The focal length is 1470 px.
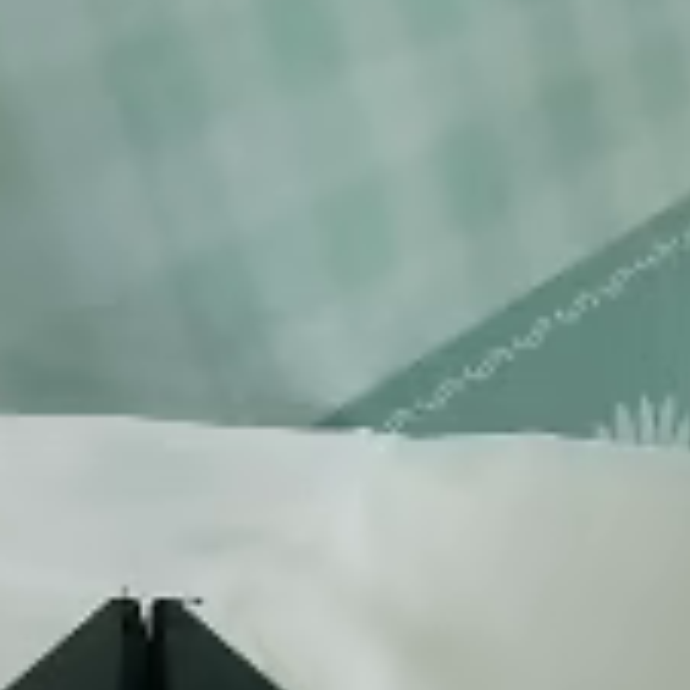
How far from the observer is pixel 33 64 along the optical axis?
46.8cm

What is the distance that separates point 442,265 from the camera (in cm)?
61.7

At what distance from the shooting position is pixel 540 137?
0.667 metres

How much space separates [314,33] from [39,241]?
15.2 cm

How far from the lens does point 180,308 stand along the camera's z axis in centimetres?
51.4

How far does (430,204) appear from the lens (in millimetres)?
613

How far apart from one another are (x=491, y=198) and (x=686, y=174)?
15.8 cm

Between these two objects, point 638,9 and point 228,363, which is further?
point 638,9

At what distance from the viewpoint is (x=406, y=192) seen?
601mm

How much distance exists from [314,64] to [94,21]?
0.105 meters

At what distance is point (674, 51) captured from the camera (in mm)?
750

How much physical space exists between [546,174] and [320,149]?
0.143 meters

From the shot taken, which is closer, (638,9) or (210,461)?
(210,461)

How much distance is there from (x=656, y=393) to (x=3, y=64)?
0.393 m

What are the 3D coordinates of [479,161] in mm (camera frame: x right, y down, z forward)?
(56, -77, 635)

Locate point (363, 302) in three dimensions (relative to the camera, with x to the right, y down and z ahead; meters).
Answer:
(0.007, -0.017, 0.583)

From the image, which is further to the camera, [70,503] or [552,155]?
[552,155]

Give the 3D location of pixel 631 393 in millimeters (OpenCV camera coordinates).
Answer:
(135, 24, 717)

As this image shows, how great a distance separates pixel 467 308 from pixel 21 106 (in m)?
0.234

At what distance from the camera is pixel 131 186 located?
49.8cm

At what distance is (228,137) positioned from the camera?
0.531 meters
